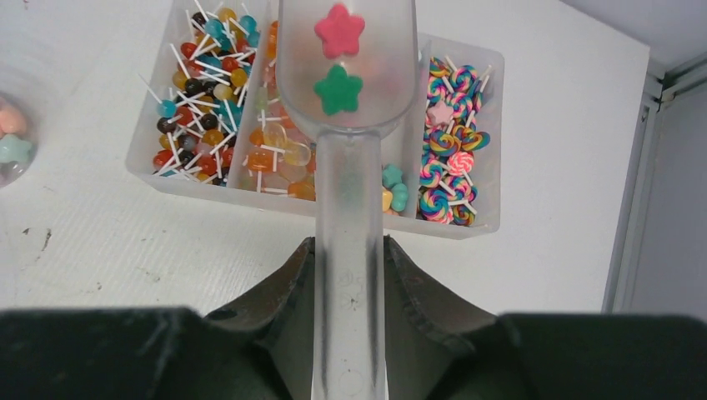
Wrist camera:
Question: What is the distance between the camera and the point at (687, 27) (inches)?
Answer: approx. 16 in

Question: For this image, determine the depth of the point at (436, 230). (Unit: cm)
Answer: approx. 31 cm

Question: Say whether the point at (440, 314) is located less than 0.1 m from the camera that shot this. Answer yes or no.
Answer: yes

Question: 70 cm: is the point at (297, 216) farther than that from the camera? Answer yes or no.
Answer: no

